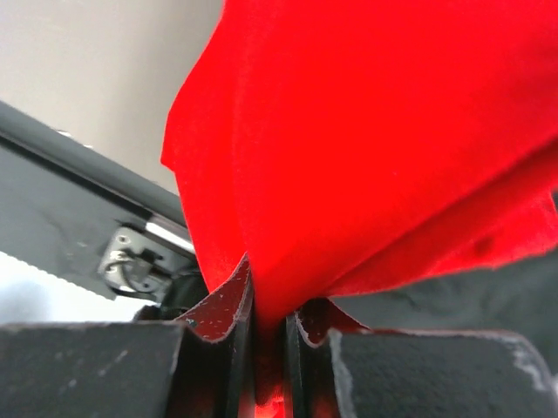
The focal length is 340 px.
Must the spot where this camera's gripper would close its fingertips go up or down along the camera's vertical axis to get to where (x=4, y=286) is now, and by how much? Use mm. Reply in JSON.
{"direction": "down", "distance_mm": 59}

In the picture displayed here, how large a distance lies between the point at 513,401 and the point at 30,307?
1.518ft

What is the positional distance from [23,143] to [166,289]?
0.604 feet

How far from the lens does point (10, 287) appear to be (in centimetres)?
36.2

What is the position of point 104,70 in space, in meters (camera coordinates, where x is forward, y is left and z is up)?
(0.274, 0.141, 0.115)

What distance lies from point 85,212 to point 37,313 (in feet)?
0.495

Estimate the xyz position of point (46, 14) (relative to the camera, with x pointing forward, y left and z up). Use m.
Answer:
(0.257, 0.177, 0.151)

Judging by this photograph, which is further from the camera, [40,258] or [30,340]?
[40,258]

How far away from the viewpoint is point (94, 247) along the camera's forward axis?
1.119 ft

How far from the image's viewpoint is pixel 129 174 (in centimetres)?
31.3

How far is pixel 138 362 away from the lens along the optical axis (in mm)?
31

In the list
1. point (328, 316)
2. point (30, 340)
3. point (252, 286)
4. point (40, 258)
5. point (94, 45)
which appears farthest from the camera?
point (40, 258)

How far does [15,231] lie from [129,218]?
0.377 feet

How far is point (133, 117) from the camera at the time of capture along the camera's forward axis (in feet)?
0.951

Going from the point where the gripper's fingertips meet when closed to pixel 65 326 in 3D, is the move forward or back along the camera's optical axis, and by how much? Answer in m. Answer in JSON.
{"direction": "back", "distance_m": 0.115}

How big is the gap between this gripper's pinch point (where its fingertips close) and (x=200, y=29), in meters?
0.203

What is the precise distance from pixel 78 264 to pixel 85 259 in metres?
0.010

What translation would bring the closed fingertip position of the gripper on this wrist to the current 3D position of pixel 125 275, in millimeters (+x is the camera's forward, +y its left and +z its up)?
(202, 154, -46)

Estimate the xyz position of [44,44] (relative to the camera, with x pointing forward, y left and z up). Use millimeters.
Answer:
(266, 185, 132)

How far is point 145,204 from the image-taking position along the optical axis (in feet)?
1.092

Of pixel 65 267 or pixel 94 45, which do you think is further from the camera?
pixel 65 267

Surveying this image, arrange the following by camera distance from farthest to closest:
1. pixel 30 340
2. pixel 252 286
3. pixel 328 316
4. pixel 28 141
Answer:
pixel 28 141 > pixel 252 286 > pixel 328 316 > pixel 30 340

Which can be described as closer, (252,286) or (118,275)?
(252,286)

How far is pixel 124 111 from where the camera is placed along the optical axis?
288 millimetres

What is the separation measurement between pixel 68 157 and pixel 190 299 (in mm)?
170

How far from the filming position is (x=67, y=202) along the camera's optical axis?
321 millimetres

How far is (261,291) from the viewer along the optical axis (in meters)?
0.097
